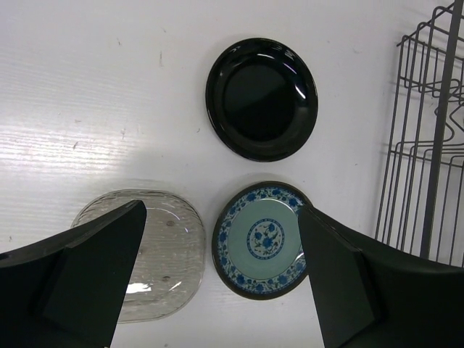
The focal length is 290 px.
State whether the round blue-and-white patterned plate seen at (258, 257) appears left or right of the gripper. Right, I think.
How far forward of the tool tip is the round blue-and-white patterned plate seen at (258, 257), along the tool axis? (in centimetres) 7.2 cm in the pointing direction.
